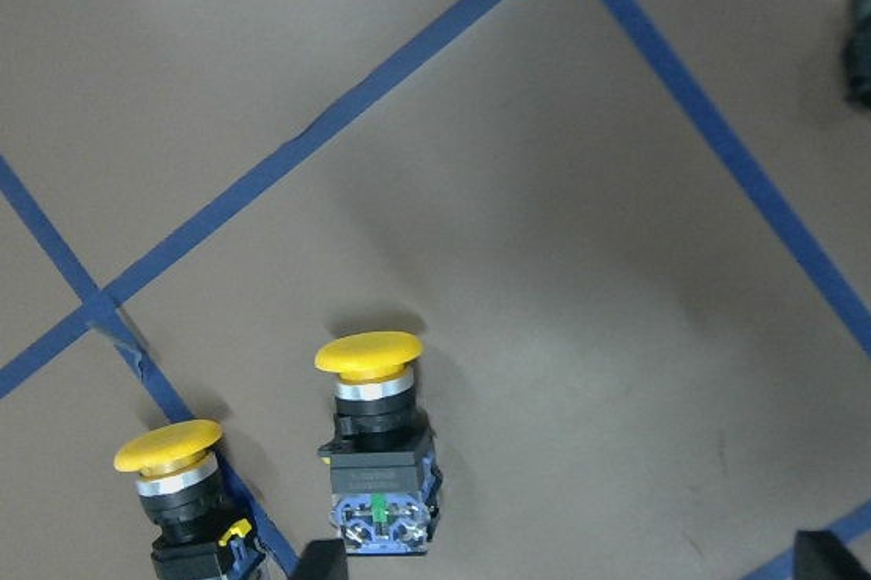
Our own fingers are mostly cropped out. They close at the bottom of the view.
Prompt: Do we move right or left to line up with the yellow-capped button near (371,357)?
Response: Left.

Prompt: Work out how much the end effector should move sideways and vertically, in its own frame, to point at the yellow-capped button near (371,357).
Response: 61 mm left, then 23 mm up.

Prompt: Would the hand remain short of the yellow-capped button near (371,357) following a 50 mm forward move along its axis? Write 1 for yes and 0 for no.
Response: 1

